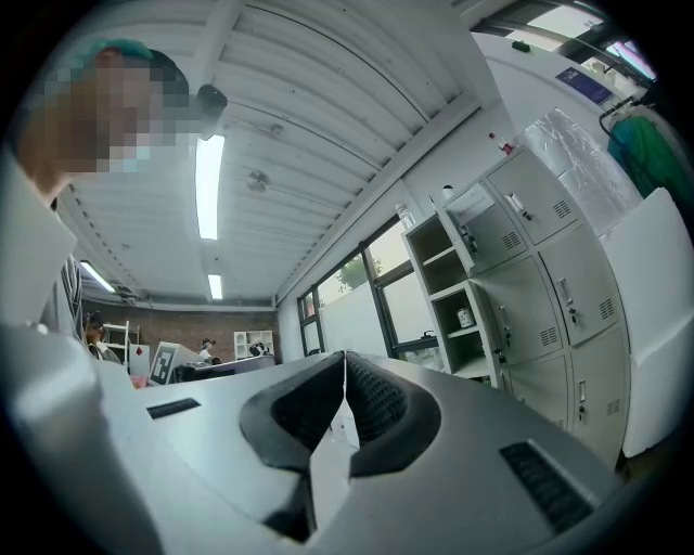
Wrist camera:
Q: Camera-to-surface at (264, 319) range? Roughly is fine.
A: Close to 4.4 m.
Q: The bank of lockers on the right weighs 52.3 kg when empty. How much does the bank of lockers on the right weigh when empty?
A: 52.3 kg
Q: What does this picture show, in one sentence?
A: It shows a fisheye view over your gripper into a room with lockers, windows and ceiling lights, with a person close by on the left.
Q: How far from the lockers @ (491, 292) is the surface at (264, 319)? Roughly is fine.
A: Close to 5.0 m.
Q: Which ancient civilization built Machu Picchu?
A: The Inca
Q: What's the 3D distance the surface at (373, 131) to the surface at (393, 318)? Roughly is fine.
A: approx 2.0 m
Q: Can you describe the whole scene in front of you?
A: You are in a long white room with a ribbed ceiling, strip lights and a row of windows. Grey metal lockers stand on the right, a person in a cap with a blurred face is close by on the left, and more people and equipment are toward the back. A pale gripper with black, textured jaw pads fills the bottom of the view.
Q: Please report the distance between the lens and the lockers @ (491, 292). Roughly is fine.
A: Roughly 0.6 m from the viewpoint.
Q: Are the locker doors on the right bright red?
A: No, the locker doors are grey.
